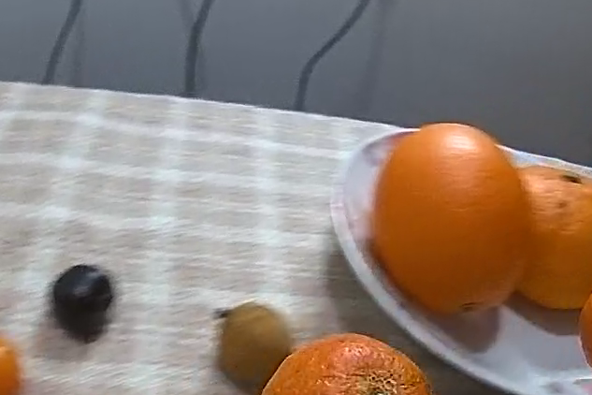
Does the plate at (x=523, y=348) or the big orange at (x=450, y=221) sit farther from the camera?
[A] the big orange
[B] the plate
[B] the plate
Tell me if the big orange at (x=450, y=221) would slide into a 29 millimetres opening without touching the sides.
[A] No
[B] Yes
[A] No
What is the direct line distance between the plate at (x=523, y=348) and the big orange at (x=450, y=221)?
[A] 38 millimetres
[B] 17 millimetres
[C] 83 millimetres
[C] 83 millimetres
